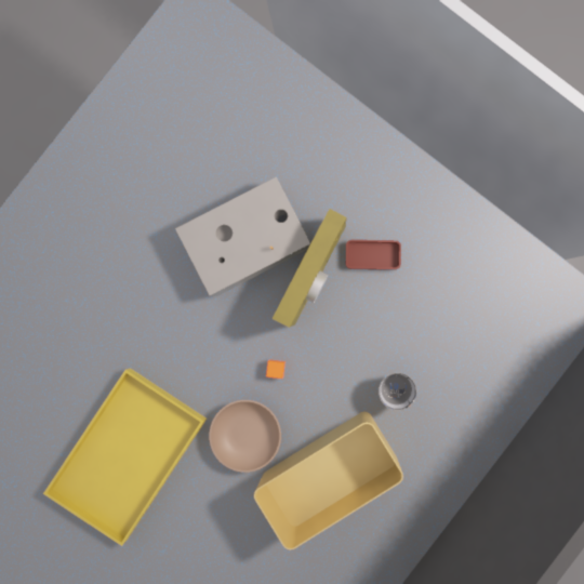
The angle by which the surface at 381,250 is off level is 0°.
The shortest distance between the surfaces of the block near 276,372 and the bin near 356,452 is 13.2 cm.
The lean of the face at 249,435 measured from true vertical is 90°.
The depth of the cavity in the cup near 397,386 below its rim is 6.5 cm.
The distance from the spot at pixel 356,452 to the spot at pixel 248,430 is 20.5 cm.
